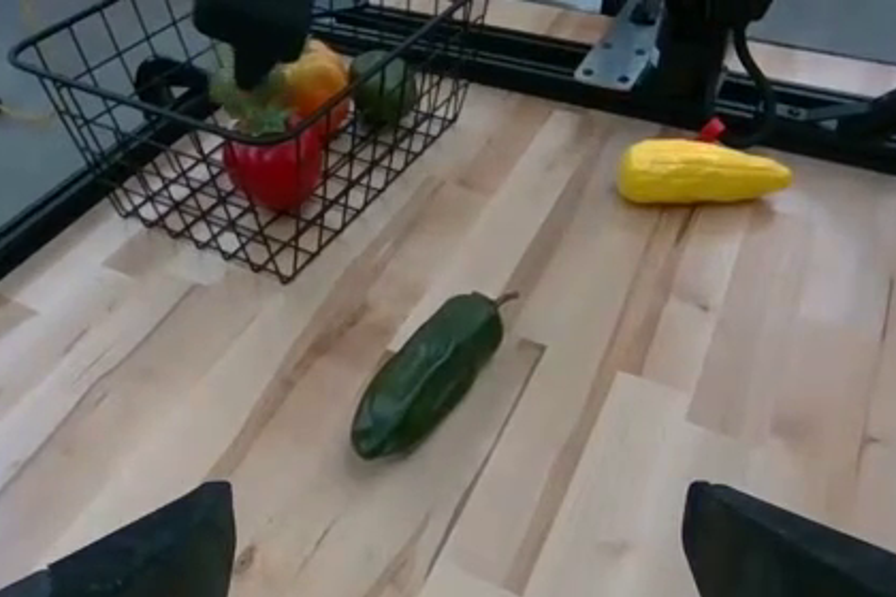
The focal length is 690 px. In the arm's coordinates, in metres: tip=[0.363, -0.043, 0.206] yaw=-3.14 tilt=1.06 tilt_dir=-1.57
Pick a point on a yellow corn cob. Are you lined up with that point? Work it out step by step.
Yellow corn cob: pixel (673, 169)
Going straight down, the gripper lands: below the image
Error right in the image ≈ 0.181 m
Error up in the image ≈ 0.375 m
Image right, in the arm's axes = (cos(yaw), sin(yaw)) = (cos(-3.14), sin(-3.14)) = (-1.000, -0.002)
Image up, in the arm's axes = (-sin(yaw), cos(yaw)) = (0.002, -1.000)
Move = error right × image right + error up × image up = 0.181 × (-1.000, -0.002) + 0.375 × (0.002, -1.000) = (-0.180, -0.375) m
Target = tip + move = (0.363, -0.043) + (-0.180, -0.375) = (0.183, -0.418) m
Length of the move = √((-0.180)² + (-0.375)²) = 0.416 m
Lined up (within 0.02 m)? 0.416 ≥ 0.02, so no
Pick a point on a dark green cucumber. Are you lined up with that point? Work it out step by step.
Dark green cucumber: pixel (425, 376)
Going straight down, the gripper lands: below the image
Error right in the image ≈ 0.004 m
Error up in the image ≈ 0.190 m
Image right, in the arm's axes = (cos(yaw), sin(yaw)) = (cos(-3.14), sin(-3.14)) = (-1.000, -0.002)
Image up, in the arm's axes = (-sin(yaw), cos(yaw)) = (0.002, -1.000)
Move = error right × image right + error up × image up = 0.004 × (-1.000, -0.002) + 0.190 × (0.002, -1.000) = (-0.004, -0.190) m
Target = tip + move = (0.363, -0.043) + (-0.004, -0.190) = (0.359, -0.233) m
Length of the move = √((-0.004)² + (-0.190)²) = 0.190 m
Lined up (within 0.02 m)? 0.190 ≥ 0.02, so no
